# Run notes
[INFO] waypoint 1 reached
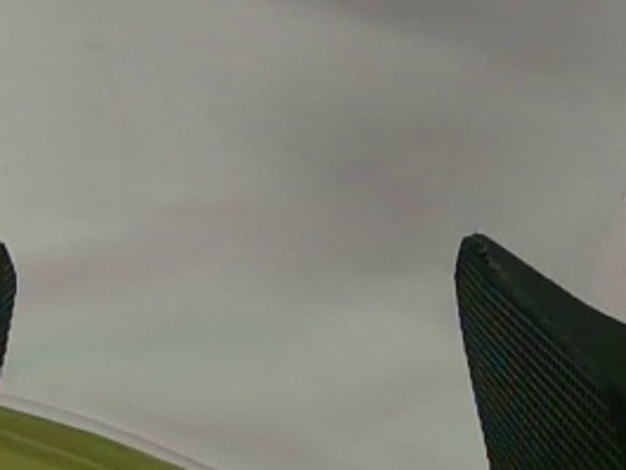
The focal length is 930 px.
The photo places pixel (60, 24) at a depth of 0.214 m.
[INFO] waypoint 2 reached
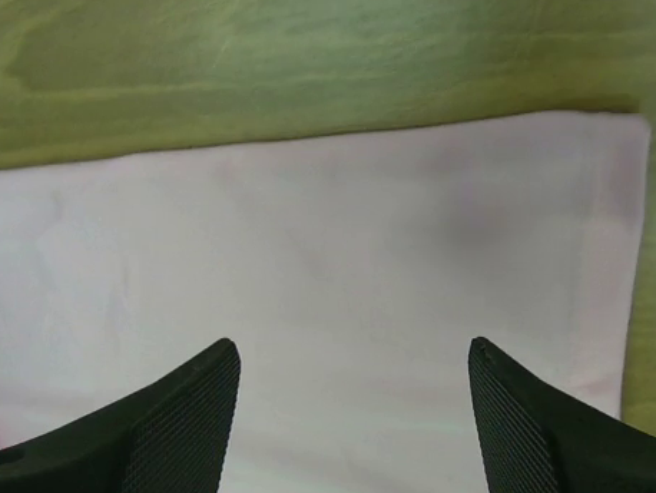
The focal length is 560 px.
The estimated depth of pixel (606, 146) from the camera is 0.164 m.
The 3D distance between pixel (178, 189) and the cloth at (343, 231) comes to 0.072 m.
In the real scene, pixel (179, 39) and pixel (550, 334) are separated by 0.169 m, point to point.
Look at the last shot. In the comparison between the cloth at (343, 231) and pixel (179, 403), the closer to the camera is pixel (179, 403).
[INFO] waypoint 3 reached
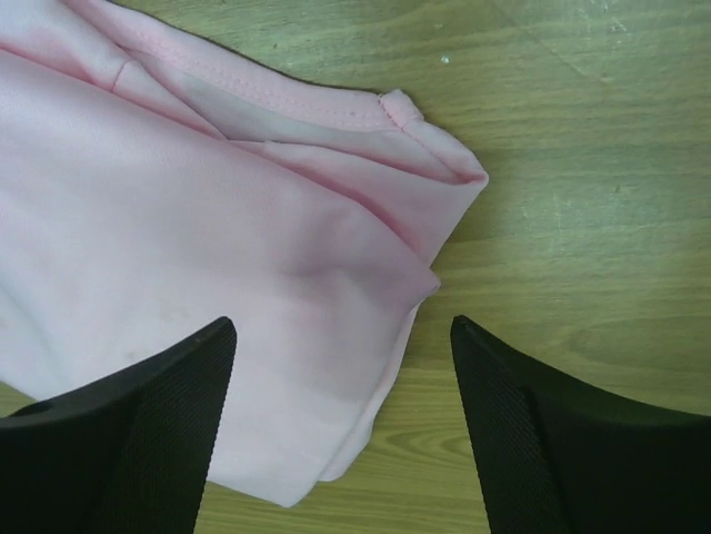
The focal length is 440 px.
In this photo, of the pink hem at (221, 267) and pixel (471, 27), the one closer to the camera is pixel (471, 27).
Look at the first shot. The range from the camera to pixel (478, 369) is 0.138 m.
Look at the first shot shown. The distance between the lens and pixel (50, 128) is 0.230 m.
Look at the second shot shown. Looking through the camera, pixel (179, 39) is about 0.205 m away.
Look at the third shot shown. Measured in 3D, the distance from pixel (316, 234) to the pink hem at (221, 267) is 0.045 m.
